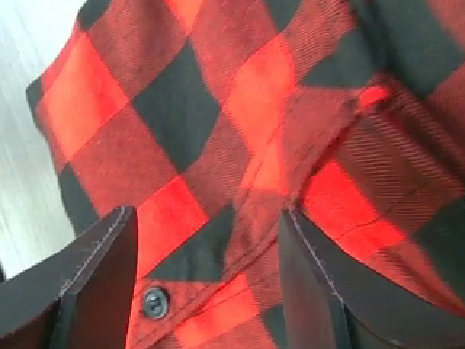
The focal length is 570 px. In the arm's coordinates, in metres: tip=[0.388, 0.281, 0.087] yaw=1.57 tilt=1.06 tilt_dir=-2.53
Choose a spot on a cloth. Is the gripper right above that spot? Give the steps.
Cloth: pixel (448, 80)
Going straight down, the gripper lands at: (301, 203)
Offset right in the picture ≈ 0.042 m
Offset up in the picture ≈ 0.037 m
Picture right, in the arm's axes = (cos(yaw), sin(yaw)) = (cos(1.57), sin(1.57)) = (0.001, 1.000)
Picture up, in the arm's axes = (-sin(yaw), cos(yaw)) = (-1.000, 0.001)
Move = offset right × picture right + offset up × picture up = 0.042 × (0.001, 1.000) + 0.037 × (-1.000, 0.001) = (-0.037, 0.042) m
Target = tip + move = (0.388, 0.281) + (-0.037, 0.042) = (0.351, 0.323) m
Length of the move = √((-0.037)² + 0.042²) = 0.056 m
Lined up (within 0.02 m)? 0.056 ≥ 0.02, so no
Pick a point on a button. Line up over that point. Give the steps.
Button: pixel (153, 298)
Going straight down, the gripper lands at: (301, 203)
Offset right in the picture ≈ -0.071 m
Offset up in the picture ≈ -0.048 m
Picture right, in the arm's axes = (cos(yaw), sin(yaw)) = (cos(1.57), sin(1.57)) = (0.001, 1.000)
Picture up, in the arm's axes = (-sin(yaw), cos(yaw)) = (-1.000, 0.001)
Move = offset right × picture right + offset up × picture up = -0.071 × (0.001, 1.000) + (-0.048) × (-1.000, 0.001) = (0.048, -0.071) m
Target = tip + move = (0.388, 0.281) + (0.048, -0.071) = (0.436, 0.210) m
Length of the move = √(0.048² + (-0.071)²) = 0.086 m
Lined up already (within 0.02 m)? 0.086 ≥ 0.02, so no
